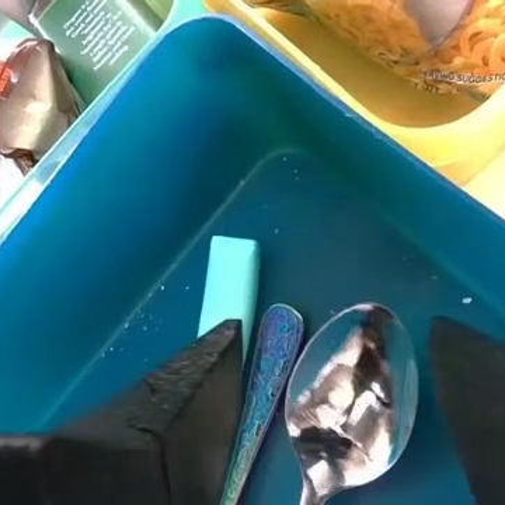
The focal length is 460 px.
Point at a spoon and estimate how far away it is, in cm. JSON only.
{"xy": [349, 393], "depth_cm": 13.9}
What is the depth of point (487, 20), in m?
0.113
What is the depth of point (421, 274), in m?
0.156
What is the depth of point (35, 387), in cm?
18.2
